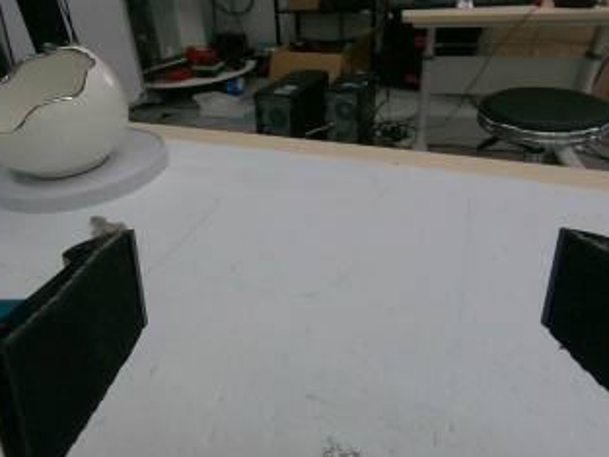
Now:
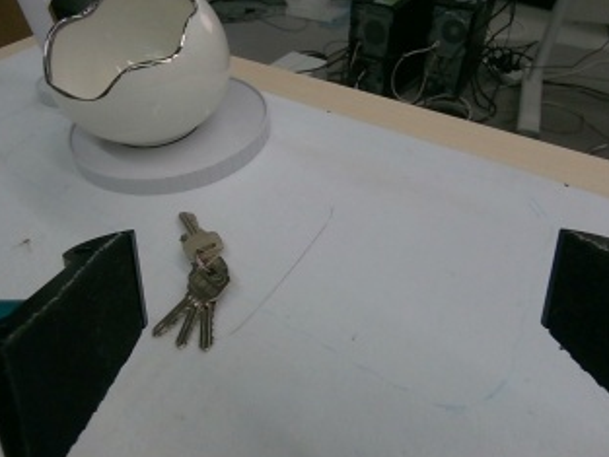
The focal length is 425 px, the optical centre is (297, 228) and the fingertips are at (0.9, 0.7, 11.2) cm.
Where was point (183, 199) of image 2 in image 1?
[94, 209]
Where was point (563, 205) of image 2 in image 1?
[392, 175]
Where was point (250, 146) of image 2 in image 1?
[150, 167]
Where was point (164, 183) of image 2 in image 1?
[76, 199]
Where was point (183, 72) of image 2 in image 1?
[88, 111]
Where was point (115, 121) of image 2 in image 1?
[30, 151]
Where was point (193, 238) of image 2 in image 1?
[102, 228]
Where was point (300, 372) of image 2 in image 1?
[191, 295]
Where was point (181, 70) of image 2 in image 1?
[86, 109]
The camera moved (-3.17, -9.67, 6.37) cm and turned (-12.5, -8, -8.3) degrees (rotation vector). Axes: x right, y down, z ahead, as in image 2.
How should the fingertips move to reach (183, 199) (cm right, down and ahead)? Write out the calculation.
Same point in image 1: (94, 209)
Lens distortion: small
Corrected for the turn = (94, 209) rotated by (12.5, 8, 8.3) degrees = (168, 93)
Shift in y = 93 - 199 = -106 px
Pixels from centre = 93 - 228 = -135 px
Depth = (focal length × move down - pixels from centre × move ahead) / shift = (425 × (-9.67) - (-135) × 6.37) / (-106) = (-4109.75 - (-859.95)) / (-106) = -3249.8 / (-106) = 30.7 cm
Right of the camera = (x - centre x) × depth / focal length = (183 - 297) × 30.7 / 425 = -8.2 cm
Down from the camera = (y - centre y) × depth / focal length = (199 - 228) × 30.7 / 425 = -2.1 cm
From the fingertips = (right, down, depth) - fingertips = (-8.2, -2.1, 30.7) - (0.9, 0.7, 11.2) = (-9.1, -2.8, 19.5) cm
Is that point where the fingertips would close? no
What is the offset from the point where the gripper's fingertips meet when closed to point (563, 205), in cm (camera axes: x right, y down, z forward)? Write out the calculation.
Same point in image 1: (392, 175)
Lens distortion: small
Corrected for the turn = (392, 175) rotated by (12.5, 8, 8.3) degrees = (478, 93)
Shift in y = 93 - 205 = -112 px
Pixels from centre = 93 - 228 = -135 px
Depth = (focal length × move down - pixels from centre × move ahead) / shift = (425 × (-9.67) - (-135) × 6.37) / (-112) = (-4109.75 - (-859.95)) / (-112) = -3249.8 / (-112) = 29.0 cm
Right of the camera ≈ 18.3 cm
Down from the camera ≈ -1.6 cm
From the fingertips = (right, down, depth) - fingertips = (18.3, -1.6, 29.0) - (0.9, 0.7, 11.2) = (17.4, -2.3, 17.8) cm
Is that point where the fingertips would close? no
